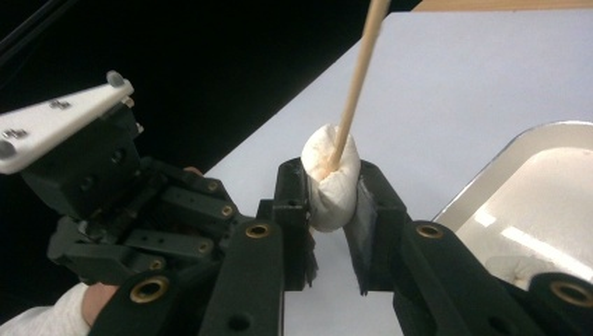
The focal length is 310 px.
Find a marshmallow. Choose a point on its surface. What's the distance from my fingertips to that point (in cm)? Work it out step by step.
Where the fingertips would meet: pixel (320, 185), depth ≈ 11.2 cm
Marshmallow: pixel (332, 185), depth ≈ 9.1 cm
Forward = object depth − fingertip depth = 9.1 − 11.2 = -2.1 cm
Right of the fingertips ≈ 0.2 cm
Down from the fingertips ≈ -0.1 cm
Distance = √(forward² + right² + down²) = √((-2.1)² + 0.2² + (-0.1)²) = 2.1 cm
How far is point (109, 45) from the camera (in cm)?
72.9
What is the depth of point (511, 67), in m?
0.276
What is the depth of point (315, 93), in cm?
45.3
